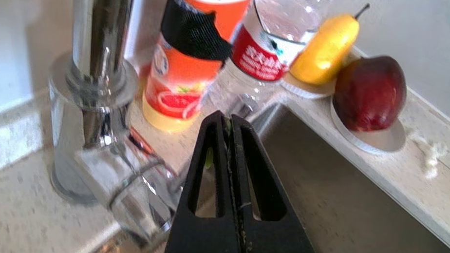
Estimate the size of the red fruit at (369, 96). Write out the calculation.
True size: about 8.1 cm
Edges: (365, 58), (374, 130)
Size in pixels = sqrt((374 - 365)^2 + (130 - 58)^2) = 73 px
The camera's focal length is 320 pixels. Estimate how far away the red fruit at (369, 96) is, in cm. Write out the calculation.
Distance from the camera = focal length * true size / size in pixels = 320 * 8.1 / 73 = 35.5 cm
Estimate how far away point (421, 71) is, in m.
0.380
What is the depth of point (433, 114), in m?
0.385
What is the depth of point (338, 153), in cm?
37.4
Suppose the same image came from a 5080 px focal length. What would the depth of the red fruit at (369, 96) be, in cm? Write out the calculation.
Distance from the camera = focal length * true size / size in pixels = 5080 * 8.1 / 73 = 563.7 cm
